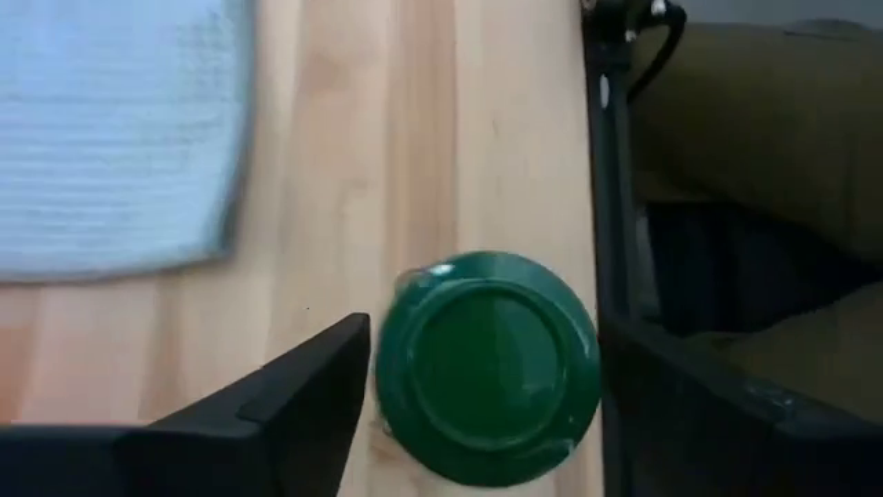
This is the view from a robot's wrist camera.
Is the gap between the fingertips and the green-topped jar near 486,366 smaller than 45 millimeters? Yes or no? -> yes
